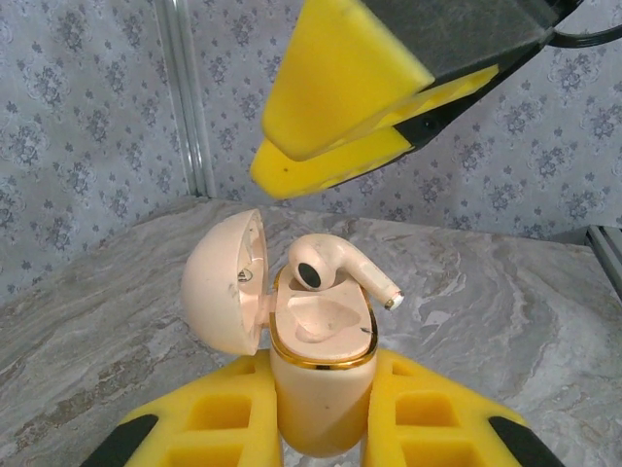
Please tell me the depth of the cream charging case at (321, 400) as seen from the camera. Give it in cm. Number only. 6.9
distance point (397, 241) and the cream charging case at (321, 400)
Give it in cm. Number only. 52.1
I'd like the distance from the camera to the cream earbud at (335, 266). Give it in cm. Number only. 8.4
